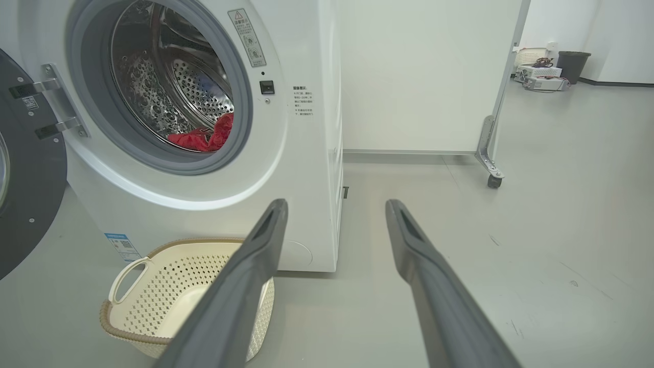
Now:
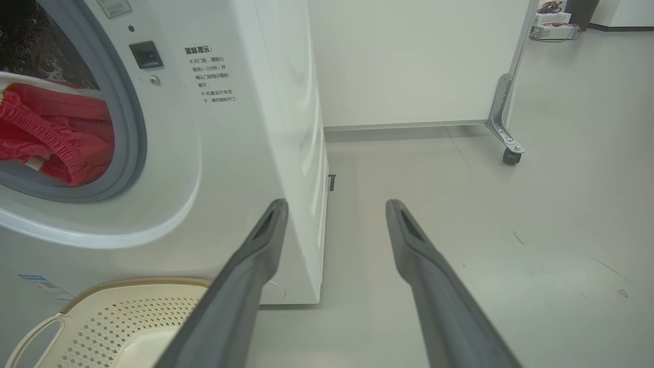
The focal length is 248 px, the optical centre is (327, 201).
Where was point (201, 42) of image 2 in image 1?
[301, 84]
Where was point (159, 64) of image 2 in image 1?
[272, 93]
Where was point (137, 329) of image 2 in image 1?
[191, 284]
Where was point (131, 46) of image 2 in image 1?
[260, 82]
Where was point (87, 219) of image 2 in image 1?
[184, 188]
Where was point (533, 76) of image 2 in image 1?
[522, 120]
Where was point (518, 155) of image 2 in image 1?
[499, 180]
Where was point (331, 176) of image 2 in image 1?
[345, 187]
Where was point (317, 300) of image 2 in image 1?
[334, 270]
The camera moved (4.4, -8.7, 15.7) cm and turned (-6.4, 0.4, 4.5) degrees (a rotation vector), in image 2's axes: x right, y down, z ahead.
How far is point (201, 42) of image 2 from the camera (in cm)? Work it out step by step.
In image 1: (301, 84)
Lens distortion: small
Corrected for the turn = (301, 84) rotated by (6.4, -0.4, -4.5) degrees = (287, 51)
Disparity in x = 287 − 201 = 86 px
Pixels from centre = 287 − 327 = -40 px
Depth = (focal length × move right − pixels from centre × move ahead) / disparity = (248 × 4.4 − (-40) × 15.7) / 86 = (1091.2 − (-628)) / 86 = 1719.2 / 86 = 20.0 cm
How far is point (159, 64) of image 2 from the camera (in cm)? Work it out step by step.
In image 1: (272, 93)
Lens distortion: small
Corrected for the turn = (272, 93) rotated by (6.4, -0.4, -4.5) degrees = (257, 63)
Disparity in x = 257 − 159 = 98 px
Pixels from centre = 257 − 327 = -70 px
Depth = (focal length × move right − pixels from centre × move ahead) / disparity = (248 × 4.4 − (-70) × 15.7) / 98 = (1091.2 − (-1099)) / 98 = 2190.2 / 98 = 22.3 cm
